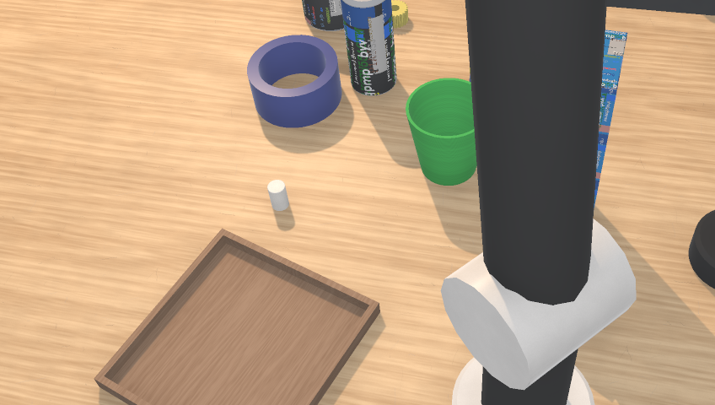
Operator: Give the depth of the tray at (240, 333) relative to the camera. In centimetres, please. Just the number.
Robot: 81.9
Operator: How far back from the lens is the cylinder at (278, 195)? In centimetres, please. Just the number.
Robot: 89.2
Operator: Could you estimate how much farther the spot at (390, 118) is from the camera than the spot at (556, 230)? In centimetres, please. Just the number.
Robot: 48.2
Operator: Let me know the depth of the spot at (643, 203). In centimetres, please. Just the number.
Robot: 87.7
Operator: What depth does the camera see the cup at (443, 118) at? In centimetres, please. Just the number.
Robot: 92.2
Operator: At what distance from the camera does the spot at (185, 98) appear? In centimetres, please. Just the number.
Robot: 103.2
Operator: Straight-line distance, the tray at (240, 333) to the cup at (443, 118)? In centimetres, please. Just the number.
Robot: 30.7
